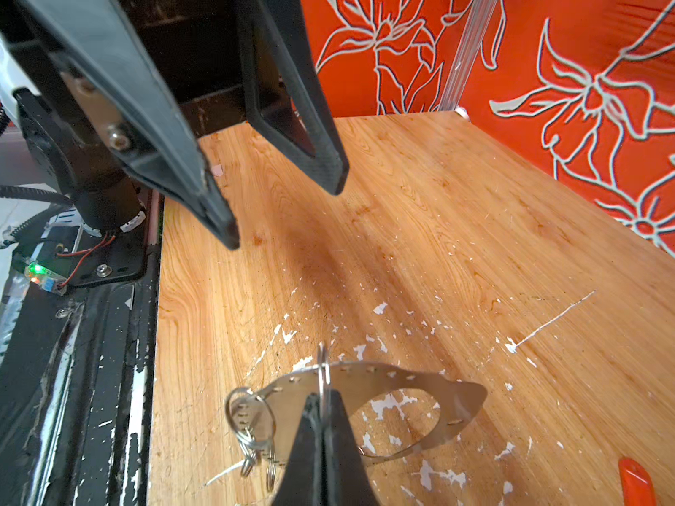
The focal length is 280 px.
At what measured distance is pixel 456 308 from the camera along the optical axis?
338 millimetres

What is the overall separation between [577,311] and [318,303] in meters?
0.315

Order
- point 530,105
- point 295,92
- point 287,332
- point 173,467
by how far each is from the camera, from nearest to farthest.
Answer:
1. point 295,92
2. point 173,467
3. point 287,332
4. point 530,105

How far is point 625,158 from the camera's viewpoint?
1.679 feet

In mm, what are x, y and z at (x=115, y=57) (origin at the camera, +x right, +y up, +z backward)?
(-59, 48, -71)

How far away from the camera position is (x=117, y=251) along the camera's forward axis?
322 mm

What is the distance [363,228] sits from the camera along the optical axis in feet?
1.358

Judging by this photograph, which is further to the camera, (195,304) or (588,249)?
(588,249)

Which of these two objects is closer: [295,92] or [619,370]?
[295,92]

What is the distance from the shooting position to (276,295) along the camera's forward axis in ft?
1.040

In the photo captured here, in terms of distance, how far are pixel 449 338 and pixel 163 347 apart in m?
0.288

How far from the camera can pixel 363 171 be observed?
52.2 centimetres

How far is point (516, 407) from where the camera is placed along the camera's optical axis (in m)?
0.271

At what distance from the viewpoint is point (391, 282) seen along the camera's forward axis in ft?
1.155

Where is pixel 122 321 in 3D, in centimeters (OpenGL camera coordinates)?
(-21.6, -6.4, -27.5)

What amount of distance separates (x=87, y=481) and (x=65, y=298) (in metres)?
0.171

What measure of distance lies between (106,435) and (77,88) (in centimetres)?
23.9
